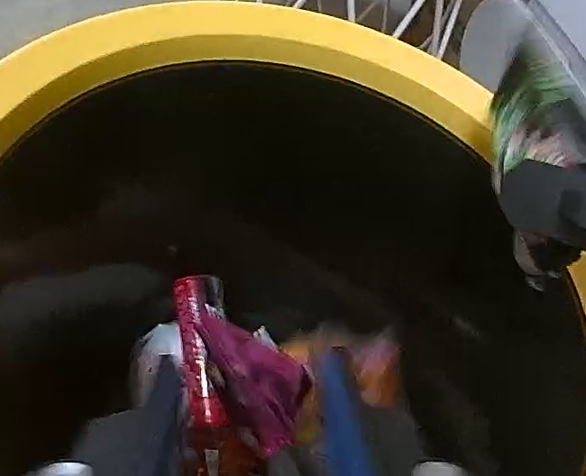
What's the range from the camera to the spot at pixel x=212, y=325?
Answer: 32.7 cm
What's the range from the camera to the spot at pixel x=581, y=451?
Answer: 17.4 cm
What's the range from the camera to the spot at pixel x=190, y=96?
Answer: 23.5 cm
